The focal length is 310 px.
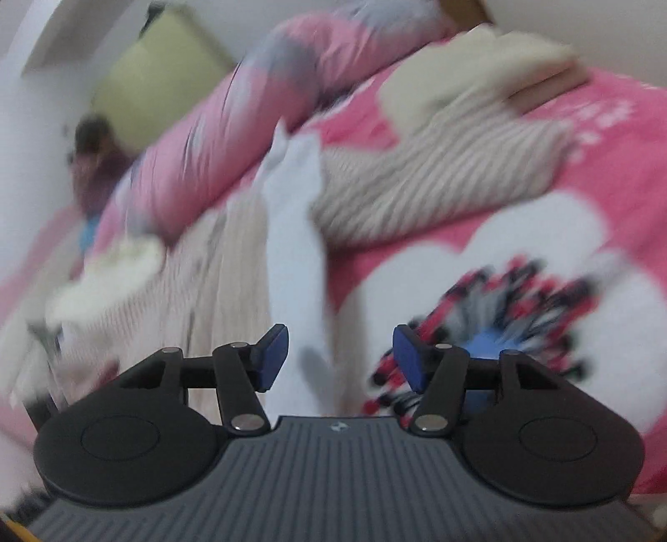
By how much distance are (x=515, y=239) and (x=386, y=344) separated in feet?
0.317

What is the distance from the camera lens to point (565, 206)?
14.9cm

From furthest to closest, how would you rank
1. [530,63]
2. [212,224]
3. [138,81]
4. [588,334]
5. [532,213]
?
[138,81]
[212,224]
[530,63]
[532,213]
[588,334]

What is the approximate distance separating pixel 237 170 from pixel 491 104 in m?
0.683

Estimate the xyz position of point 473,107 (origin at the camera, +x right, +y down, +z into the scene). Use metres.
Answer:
(0.116, -0.136, 0.227)

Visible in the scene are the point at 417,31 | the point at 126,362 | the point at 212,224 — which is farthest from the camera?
the point at 417,31

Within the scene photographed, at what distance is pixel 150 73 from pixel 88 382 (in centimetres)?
240.7

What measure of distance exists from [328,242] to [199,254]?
0.279 metres

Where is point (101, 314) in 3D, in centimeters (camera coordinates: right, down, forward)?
(-55.8, 11.6, 57.3)

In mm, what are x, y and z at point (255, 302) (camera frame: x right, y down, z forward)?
(-74, 33, 271)

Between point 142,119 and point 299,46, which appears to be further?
point 142,119

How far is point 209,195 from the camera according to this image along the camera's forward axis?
30.49 inches

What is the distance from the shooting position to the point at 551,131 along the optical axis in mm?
180

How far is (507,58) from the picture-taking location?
0.697ft

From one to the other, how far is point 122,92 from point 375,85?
246.7cm

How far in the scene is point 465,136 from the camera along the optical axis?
219mm

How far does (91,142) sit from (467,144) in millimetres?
1453

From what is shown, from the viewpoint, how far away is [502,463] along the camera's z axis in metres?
0.043

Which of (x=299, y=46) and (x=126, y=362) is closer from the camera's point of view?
(x=126, y=362)

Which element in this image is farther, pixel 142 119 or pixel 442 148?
pixel 142 119

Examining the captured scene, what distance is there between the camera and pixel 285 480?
0.043 meters

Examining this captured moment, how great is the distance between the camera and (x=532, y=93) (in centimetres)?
22.2

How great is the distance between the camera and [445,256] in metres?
0.186
